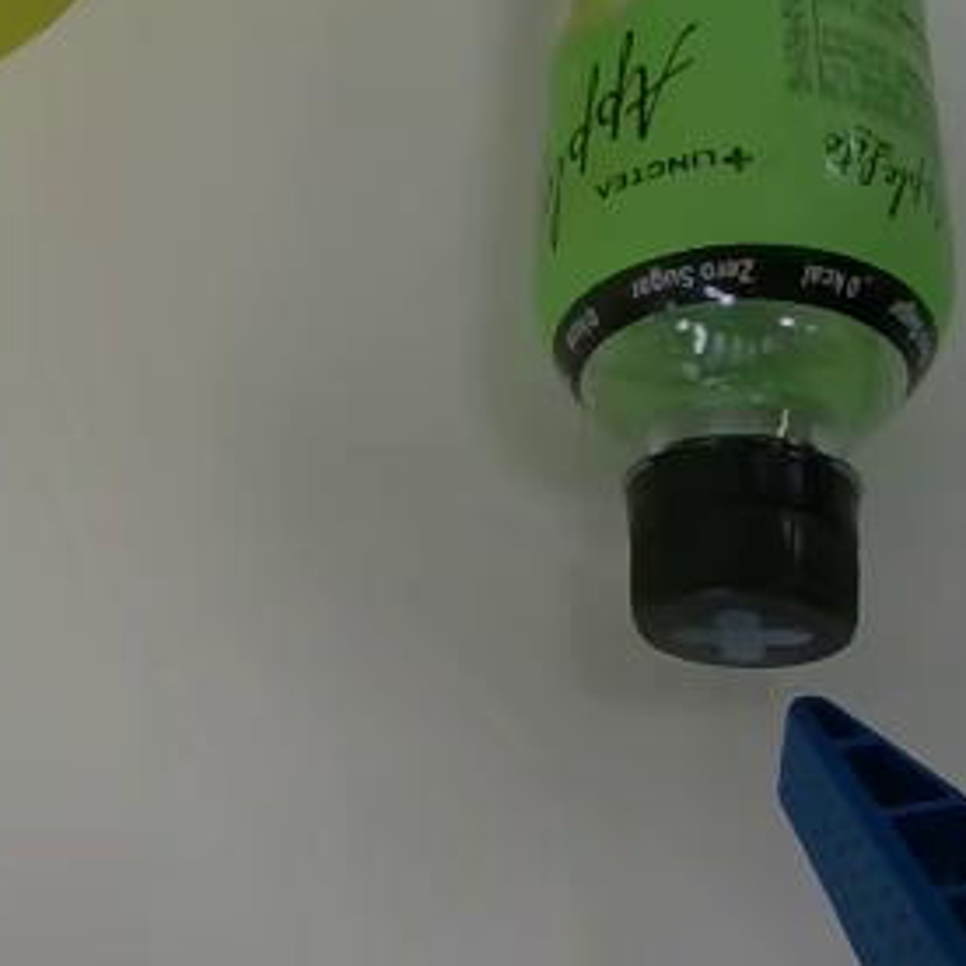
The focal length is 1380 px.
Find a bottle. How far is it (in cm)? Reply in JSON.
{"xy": [743, 187], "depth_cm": 18.9}
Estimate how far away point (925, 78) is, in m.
0.212
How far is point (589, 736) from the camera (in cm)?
21.3
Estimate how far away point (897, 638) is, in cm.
21.0
